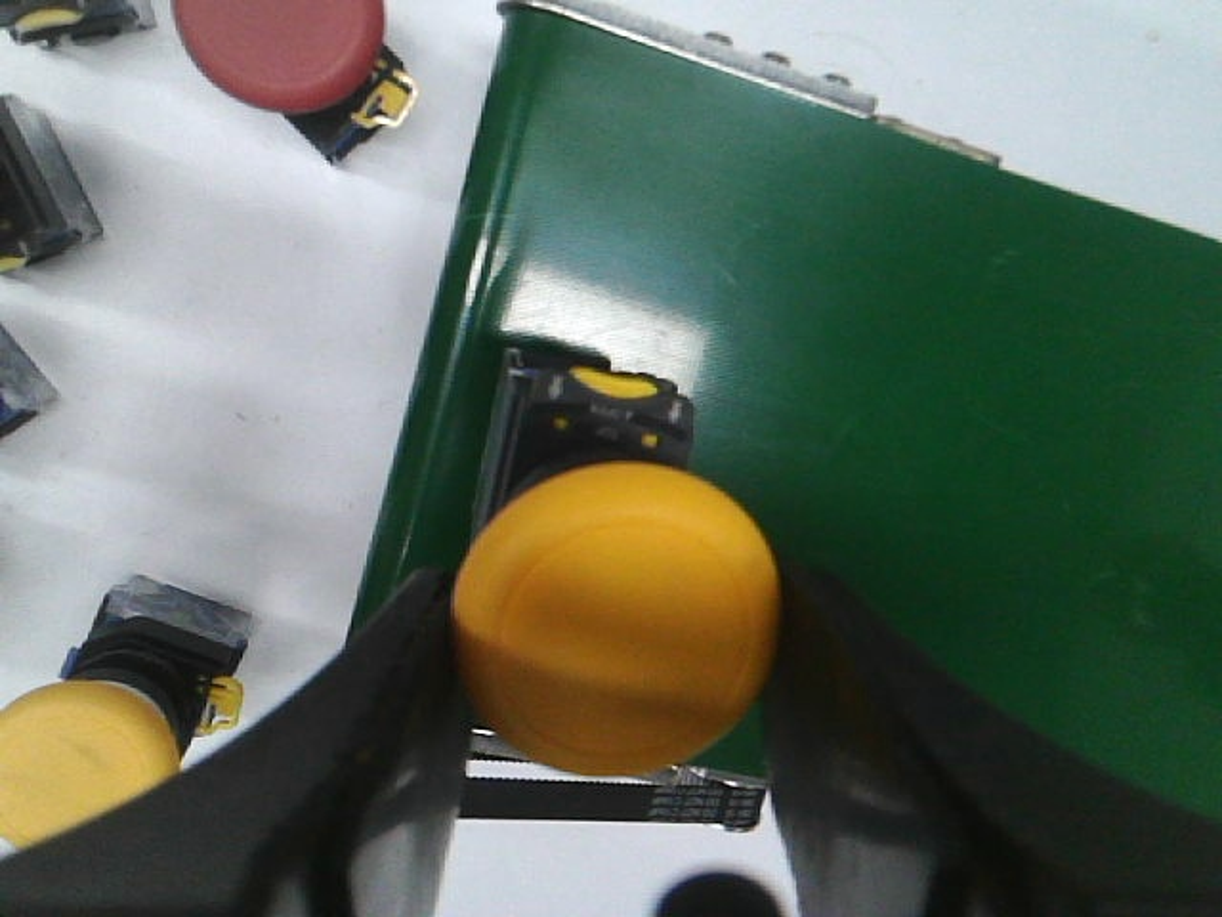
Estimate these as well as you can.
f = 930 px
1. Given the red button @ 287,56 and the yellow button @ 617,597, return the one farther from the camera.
the red button
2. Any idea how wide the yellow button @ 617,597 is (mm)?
about 40mm
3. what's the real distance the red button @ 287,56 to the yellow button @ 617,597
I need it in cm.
about 13cm
